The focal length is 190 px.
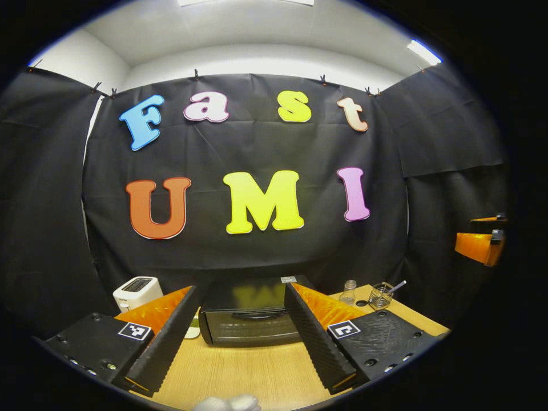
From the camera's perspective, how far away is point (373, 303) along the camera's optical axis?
523mm

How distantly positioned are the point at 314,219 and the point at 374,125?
0.80 meters

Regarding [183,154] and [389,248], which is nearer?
[183,154]

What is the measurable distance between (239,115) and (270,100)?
20.0 cm

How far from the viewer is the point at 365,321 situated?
69mm

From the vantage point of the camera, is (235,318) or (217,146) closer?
(235,318)

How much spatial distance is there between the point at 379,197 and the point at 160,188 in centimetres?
109.3

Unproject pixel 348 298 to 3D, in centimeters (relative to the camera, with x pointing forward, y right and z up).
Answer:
(46.6, 24.6, -32.1)

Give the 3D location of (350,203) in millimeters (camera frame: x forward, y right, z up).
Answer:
(840, 379, 12)

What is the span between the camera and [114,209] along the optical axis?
561 mm

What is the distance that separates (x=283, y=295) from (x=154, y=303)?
1.337 feet

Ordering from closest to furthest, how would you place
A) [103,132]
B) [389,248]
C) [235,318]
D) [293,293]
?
[293,293] → [235,318] → [103,132] → [389,248]

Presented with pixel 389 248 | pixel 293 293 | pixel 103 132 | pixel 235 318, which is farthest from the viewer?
pixel 389 248

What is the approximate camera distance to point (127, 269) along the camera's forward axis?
22.02 inches

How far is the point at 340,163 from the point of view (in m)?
0.86

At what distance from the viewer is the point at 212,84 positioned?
74.1 cm

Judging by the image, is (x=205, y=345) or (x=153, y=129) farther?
(x=153, y=129)

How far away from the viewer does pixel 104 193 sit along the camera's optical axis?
539mm

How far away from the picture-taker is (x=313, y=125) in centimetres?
84.6

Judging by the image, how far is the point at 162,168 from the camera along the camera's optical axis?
674mm

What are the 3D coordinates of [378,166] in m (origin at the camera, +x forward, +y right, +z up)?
(0.906, 0.608, 0.251)

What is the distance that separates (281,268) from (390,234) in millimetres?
661

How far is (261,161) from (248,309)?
0.65m
